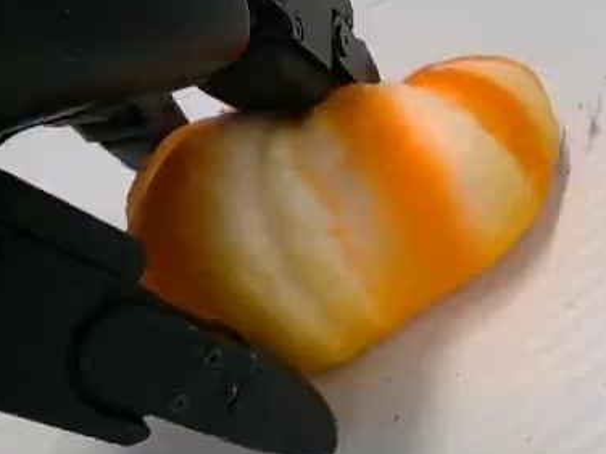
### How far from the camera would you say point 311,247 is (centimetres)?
13.3 centimetres, roughly.

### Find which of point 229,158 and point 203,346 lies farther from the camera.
The farther one is point 229,158.

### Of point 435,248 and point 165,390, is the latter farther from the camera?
no

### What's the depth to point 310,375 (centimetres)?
I'd say 14.7 centimetres.

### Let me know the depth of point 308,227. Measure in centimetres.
13.3 centimetres or so.

